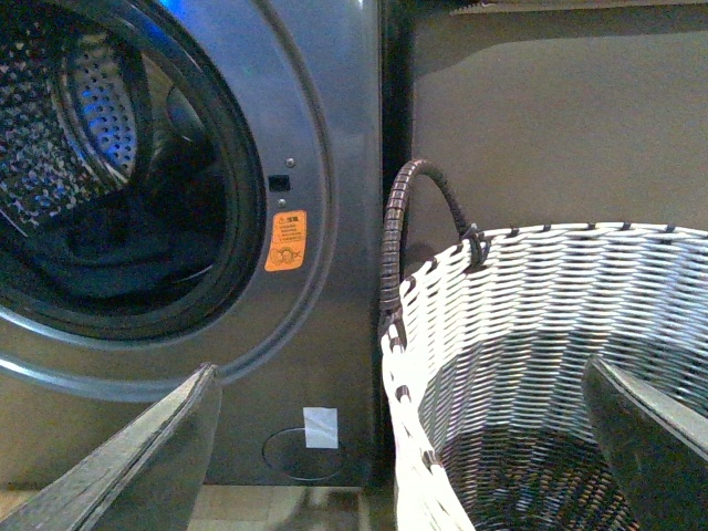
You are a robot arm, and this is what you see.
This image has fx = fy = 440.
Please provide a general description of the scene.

A silver-grey front-loading machine with a large round door and an orange sticker stands on the left, beside another grey panel. On the right is a large woven basket, white towards the top and dark inside at the bottom, with a dark brown wrapped handle. The two jaws of a gripper extend into view from the lower part of the photo.

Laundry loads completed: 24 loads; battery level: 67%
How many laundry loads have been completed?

24 loads

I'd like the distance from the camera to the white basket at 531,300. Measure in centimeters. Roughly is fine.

44 cm.

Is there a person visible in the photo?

No, there is no person visible in the photo.

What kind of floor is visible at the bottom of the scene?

The floor is light-coloured and appears to be made of wooden boards or wood-look planks.

